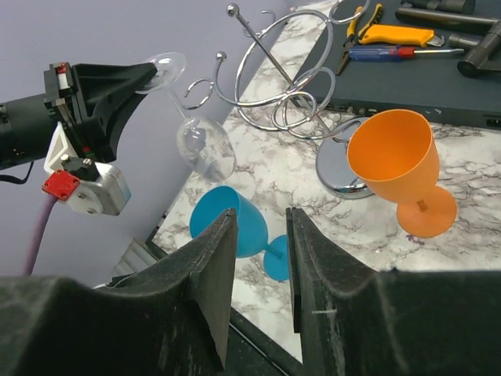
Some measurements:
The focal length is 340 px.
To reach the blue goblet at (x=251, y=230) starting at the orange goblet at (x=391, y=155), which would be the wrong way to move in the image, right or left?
right
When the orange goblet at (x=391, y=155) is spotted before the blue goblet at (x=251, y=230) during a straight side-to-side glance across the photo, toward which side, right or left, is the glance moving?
left
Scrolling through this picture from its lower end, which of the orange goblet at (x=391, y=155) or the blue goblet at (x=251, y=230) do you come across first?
the blue goblet
